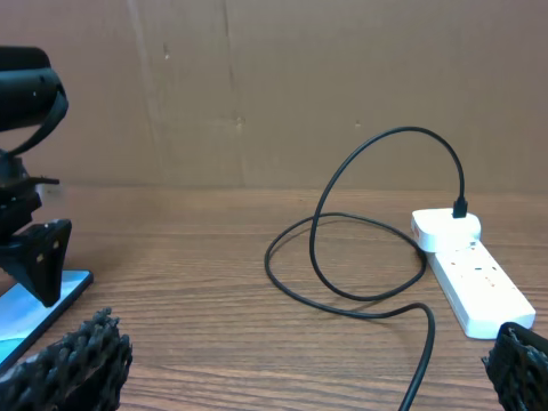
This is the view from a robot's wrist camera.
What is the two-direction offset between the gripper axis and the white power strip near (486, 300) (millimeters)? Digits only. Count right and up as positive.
[158, -153]
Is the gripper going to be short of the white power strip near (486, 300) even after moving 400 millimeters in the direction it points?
no
